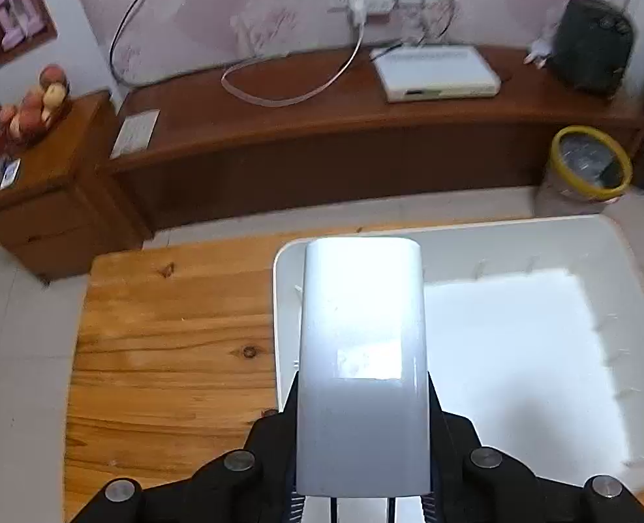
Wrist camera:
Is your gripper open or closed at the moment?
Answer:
It looks closed around a white object.
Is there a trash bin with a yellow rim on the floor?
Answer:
Yes, there is one near the long brown cabinet.
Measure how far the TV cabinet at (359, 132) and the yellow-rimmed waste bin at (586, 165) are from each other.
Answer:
roughly 66.4 centimetres
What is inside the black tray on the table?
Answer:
The tray is white, and it looks empty.
